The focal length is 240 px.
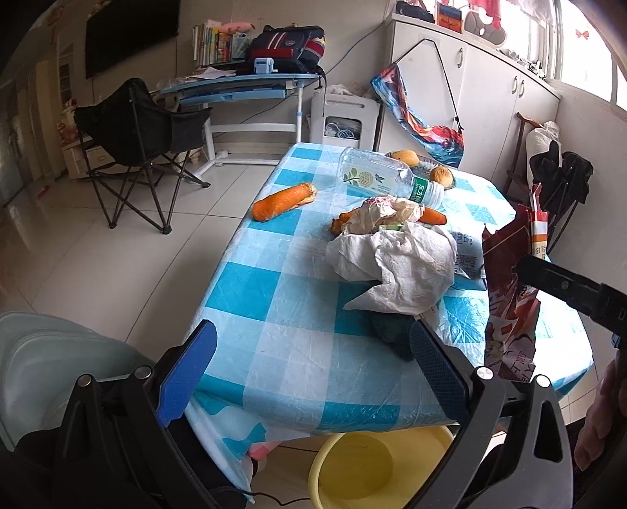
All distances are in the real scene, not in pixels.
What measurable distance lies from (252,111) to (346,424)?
1.598m

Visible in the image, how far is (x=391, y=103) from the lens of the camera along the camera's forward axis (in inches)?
38.35

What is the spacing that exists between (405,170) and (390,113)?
3.291 ft

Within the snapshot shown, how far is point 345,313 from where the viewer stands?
195 millimetres

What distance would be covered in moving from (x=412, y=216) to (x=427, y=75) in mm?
1177

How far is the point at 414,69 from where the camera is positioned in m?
0.854

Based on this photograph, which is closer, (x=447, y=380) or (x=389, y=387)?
(x=447, y=380)

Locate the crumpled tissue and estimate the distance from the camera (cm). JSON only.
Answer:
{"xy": [399, 266], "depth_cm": 17.1}

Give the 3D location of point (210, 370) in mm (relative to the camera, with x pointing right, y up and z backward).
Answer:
(-72, -83, -147)

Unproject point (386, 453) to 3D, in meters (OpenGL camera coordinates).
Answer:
(0.159, -0.425, -0.365)

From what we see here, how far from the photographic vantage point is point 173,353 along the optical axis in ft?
0.250

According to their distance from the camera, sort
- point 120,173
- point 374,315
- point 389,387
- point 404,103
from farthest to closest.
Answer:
point 120,173
point 404,103
point 374,315
point 389,387

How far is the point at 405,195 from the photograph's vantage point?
1.031 feet

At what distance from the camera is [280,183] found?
352 mm

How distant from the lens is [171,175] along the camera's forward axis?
4.251ft

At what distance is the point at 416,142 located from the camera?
44.47 inches

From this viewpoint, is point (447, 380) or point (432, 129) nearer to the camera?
point (447, 380)

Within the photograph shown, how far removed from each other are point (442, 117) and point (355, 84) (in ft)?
1.750
